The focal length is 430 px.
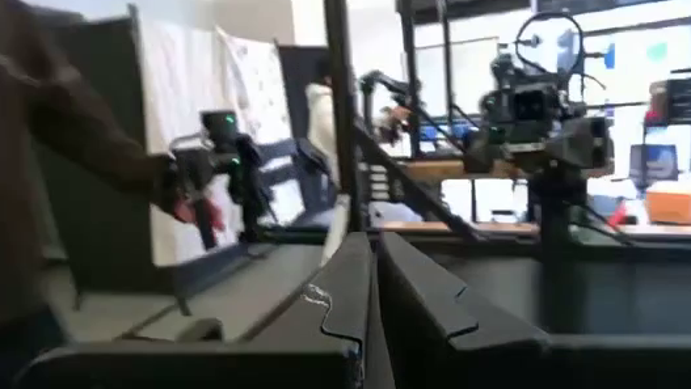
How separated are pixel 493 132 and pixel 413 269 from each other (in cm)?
55.6

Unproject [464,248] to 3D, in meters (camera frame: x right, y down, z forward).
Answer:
(0.217, 0.098, 0.778)

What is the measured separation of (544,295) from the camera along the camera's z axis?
593mm

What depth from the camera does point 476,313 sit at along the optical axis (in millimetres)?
66

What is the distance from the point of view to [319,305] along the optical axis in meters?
0.068

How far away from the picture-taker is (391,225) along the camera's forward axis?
2.905 feet

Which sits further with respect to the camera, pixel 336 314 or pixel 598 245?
pixel 598 245

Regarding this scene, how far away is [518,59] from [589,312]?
362 millimetres

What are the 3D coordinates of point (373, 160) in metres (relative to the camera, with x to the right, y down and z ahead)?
(0.052, -0.065, 0.810)

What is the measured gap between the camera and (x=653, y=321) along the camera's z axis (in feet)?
1.649

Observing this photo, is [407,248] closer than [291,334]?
No

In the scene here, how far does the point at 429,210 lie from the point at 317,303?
739 millimetres

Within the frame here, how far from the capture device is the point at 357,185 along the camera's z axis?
31.57 inches

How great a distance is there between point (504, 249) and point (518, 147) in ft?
0.791

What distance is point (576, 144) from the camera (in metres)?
0.515

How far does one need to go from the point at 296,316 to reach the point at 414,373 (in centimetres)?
2.5

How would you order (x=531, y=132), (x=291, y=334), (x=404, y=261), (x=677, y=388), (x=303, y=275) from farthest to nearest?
(x=303, y=275), (x=531, y=132), (x=404, y=261), (x=291, y=334), (x=677, y=388)

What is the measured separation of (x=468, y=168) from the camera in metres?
0.602

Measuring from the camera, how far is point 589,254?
69.4cm

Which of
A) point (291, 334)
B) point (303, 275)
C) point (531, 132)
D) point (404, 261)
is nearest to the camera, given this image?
point (291, 334)

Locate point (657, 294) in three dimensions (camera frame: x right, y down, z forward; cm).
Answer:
(41.1, 13.1, 56.3)

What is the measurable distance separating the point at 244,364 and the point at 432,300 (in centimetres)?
4.2

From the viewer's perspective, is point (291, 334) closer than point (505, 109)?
Yes
